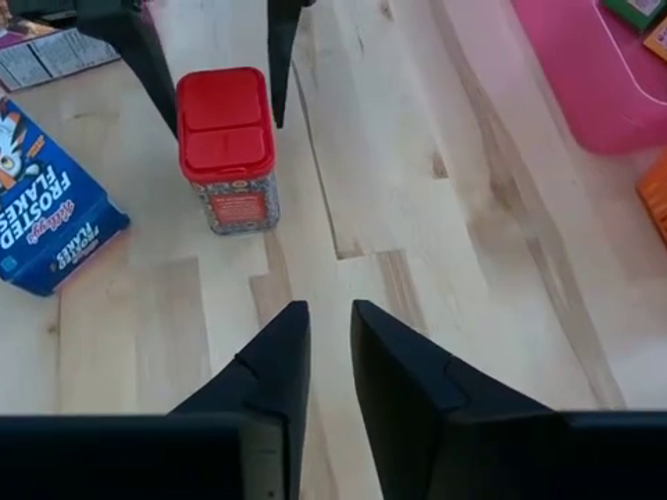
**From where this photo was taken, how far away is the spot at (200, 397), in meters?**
0.062 meters

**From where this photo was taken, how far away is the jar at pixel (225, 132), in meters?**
0.223 meters

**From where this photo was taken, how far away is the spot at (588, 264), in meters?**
0.302 meters

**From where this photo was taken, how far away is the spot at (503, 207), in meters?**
0.311 meters

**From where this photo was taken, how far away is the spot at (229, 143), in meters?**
0.221 meters

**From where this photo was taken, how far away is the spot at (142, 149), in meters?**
0.307 meters

